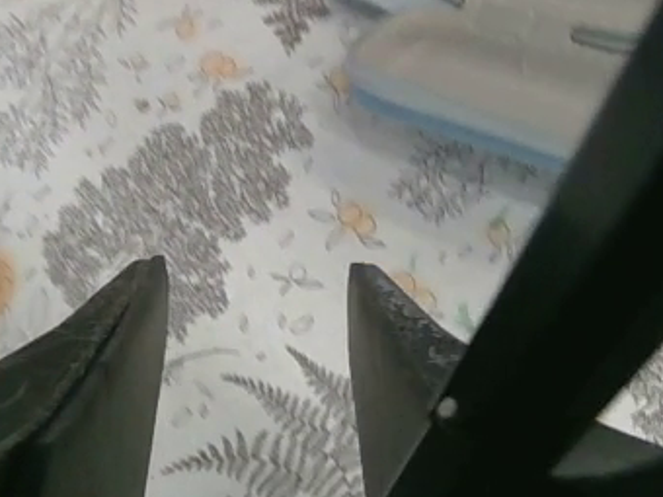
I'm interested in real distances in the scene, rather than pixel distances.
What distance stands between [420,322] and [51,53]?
32.5 centimetres

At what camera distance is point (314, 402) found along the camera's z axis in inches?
12.84

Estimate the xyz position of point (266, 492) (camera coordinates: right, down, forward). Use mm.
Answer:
(-25, 91, 322)

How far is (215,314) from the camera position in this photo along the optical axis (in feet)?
1.121

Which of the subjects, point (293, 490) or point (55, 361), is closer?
point (55, 361)

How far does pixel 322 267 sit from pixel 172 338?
0.068 metres

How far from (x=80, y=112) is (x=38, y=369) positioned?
30.5cm

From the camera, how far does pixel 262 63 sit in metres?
0.365

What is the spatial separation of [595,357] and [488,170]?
0.285 meters

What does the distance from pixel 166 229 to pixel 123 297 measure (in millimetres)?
237

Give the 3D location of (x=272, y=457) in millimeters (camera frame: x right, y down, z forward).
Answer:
(-23, 78, 324)

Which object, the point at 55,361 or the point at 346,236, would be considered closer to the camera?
the point at 55,361

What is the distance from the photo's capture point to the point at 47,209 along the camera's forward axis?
368 mm

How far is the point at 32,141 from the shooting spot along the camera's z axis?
1.239 ft

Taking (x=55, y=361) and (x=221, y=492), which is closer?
(x=55, y=361)

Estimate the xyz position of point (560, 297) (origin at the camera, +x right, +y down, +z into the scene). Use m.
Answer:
(0.014, 0.003, 0.055)

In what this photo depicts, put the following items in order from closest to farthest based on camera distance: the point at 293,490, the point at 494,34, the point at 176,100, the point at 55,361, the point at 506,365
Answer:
the point at 506,365 → the point at 55,361 → the point at 293,490 → the point at 494,34 → the point at 176,100

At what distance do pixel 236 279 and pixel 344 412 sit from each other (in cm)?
6.8

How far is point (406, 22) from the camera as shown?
0.346 meters

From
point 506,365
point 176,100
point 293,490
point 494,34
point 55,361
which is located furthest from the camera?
point 176,100

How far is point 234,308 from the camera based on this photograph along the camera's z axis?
340 mm

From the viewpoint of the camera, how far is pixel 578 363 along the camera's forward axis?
5.7cm

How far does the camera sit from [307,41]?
0.363 meters
